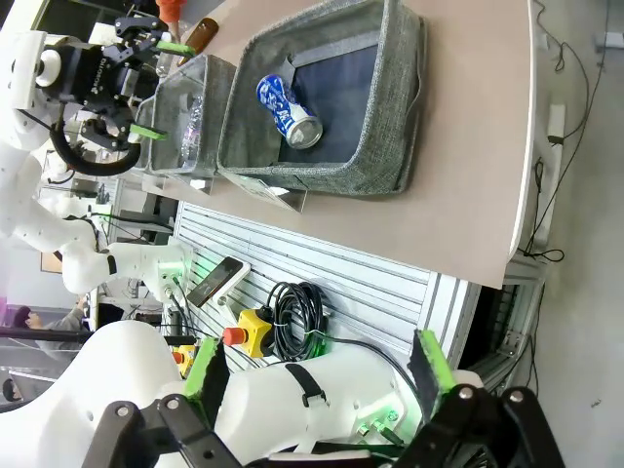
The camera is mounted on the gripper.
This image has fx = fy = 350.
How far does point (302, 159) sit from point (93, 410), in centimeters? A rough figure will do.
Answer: ~41 cm
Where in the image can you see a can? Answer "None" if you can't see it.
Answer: (290, 110)
